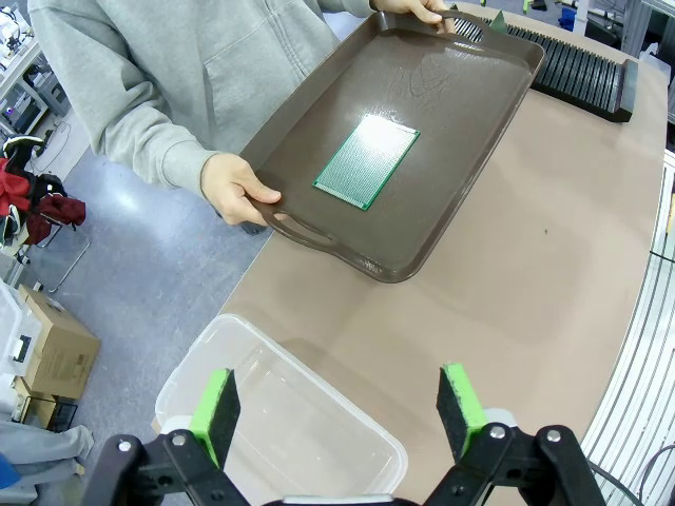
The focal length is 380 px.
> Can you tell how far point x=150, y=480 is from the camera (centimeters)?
8.1 cm from the camera.
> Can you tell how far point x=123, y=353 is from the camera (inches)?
Roughly 65.1 in from the viewpoint.
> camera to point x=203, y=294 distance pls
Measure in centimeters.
Its depth is about 164.3 cm.
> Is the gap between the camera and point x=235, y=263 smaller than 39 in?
no
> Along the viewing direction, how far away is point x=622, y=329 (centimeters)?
44.7 cm or so.
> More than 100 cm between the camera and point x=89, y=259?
yes
